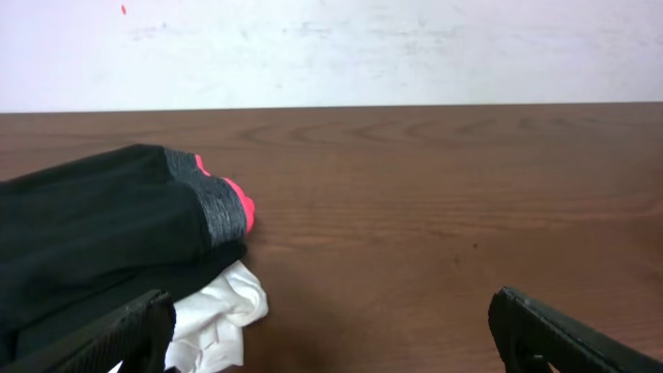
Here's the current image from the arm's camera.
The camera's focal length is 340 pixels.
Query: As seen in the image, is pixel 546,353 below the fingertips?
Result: Yes.
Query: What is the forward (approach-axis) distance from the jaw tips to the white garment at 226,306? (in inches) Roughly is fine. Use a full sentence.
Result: Moving straight along its axis, the tool tip reaches the level of the white garment at 226,306 after 6 inches.
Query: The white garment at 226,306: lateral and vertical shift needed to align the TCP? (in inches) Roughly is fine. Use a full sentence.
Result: In the wrist camera view, aligning the jaws with the white garment at 226,306 takes a move of 4 inches to the left and 6 inches down.
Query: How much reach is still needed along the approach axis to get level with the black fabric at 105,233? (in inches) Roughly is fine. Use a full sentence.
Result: For the fingertips to be even with the black fabric at 105,233, the arm must advance 5 inches.
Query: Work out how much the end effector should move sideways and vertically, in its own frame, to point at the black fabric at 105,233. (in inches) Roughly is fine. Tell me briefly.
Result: It's 7 inches to the left and 3 inches down.
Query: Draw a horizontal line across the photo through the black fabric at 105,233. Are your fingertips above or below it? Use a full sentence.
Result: In the photo, the fingertips are below the black fabric at 105,233.
